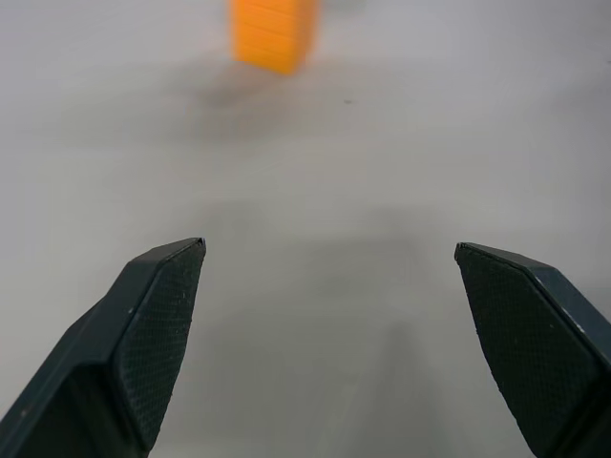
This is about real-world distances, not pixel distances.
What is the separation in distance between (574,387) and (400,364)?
41 millimetres

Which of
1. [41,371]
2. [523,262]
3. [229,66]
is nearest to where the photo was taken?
[41,371]

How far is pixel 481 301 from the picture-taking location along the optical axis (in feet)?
0.282

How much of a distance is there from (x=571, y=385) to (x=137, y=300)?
0.073 metres

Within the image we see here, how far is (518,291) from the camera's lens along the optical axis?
7.4 cm

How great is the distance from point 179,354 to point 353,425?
0.043 meters

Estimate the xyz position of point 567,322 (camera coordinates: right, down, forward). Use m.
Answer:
(0.044, 0.015, 0.063)

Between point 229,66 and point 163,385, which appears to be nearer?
point 163,385

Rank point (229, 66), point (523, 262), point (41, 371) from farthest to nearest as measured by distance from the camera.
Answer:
point (229, 66)
point (523, 262)
point (41, 371)

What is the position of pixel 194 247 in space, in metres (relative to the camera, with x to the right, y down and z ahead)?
(-0.027, 0.004, 0.093)

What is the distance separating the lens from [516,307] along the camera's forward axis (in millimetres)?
74

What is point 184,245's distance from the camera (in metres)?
0.090

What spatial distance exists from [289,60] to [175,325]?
146mm

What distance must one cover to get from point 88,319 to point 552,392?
0.080 m

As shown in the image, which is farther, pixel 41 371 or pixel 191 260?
pixel 191 260

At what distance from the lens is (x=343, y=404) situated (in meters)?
0.090

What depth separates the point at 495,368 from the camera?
78mm

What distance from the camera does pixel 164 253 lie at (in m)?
0.082

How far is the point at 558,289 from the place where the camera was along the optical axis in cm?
6.9

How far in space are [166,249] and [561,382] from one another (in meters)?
0.081

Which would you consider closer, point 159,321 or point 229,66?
point 159,321

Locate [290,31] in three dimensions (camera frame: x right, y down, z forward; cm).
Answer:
(-0.7, -9.3, 17.5)

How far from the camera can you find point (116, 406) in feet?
0.200
